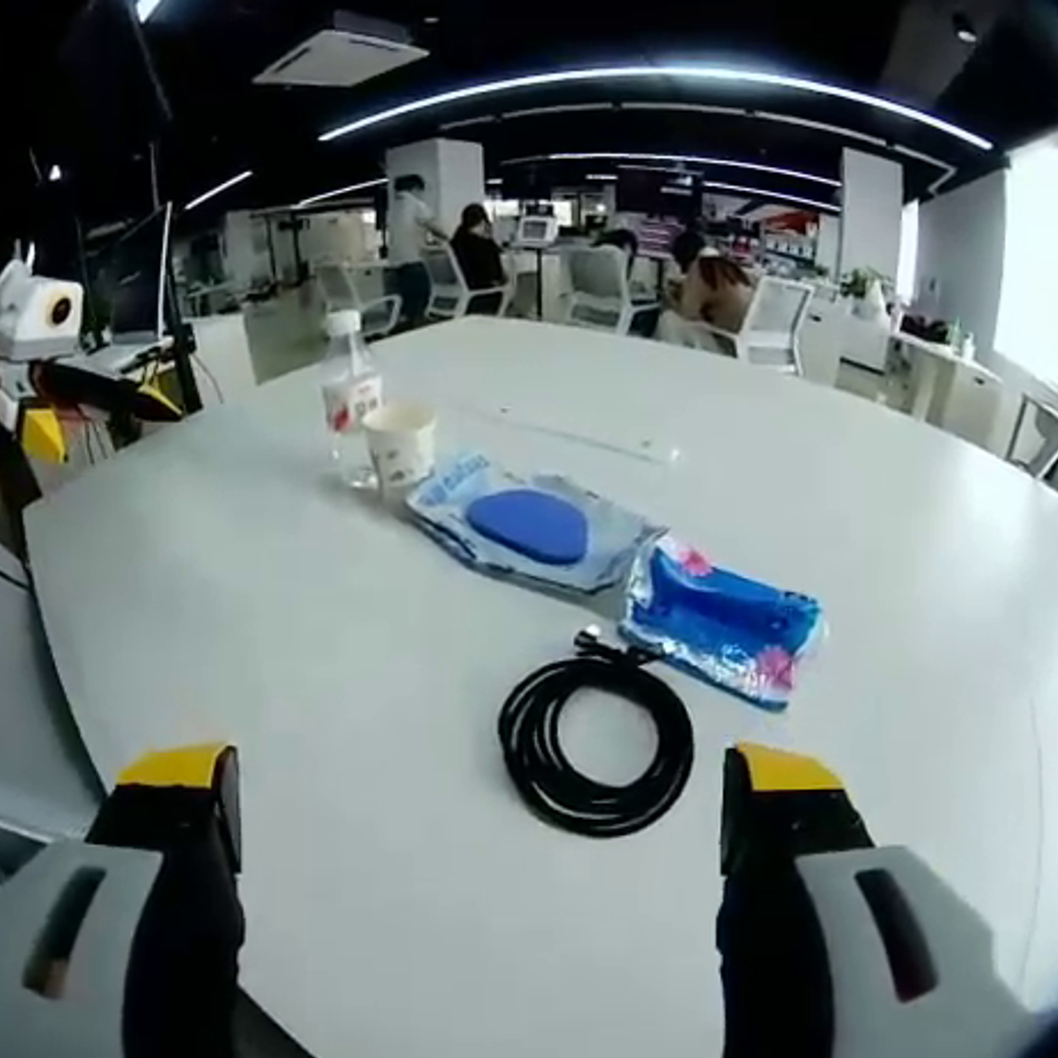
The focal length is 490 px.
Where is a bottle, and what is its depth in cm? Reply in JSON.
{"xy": [349, 377], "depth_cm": 42.8}
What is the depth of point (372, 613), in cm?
34.4
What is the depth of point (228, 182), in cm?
389.8
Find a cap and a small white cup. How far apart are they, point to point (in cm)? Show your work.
Cap: at (340, 322), depth ≈ 40.7 cm
Small white cup: at (402, 425), depth ≈ 44.5 cm
Offset across the image ≈ 10.9 cm
Depth offset = 44.5 − 40.7 = 3.8 cm
Distance = √(offset across the image² + depth offset²) = √(10.9² + 3.8²) = 11.5 cm
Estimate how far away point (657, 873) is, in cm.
18.0
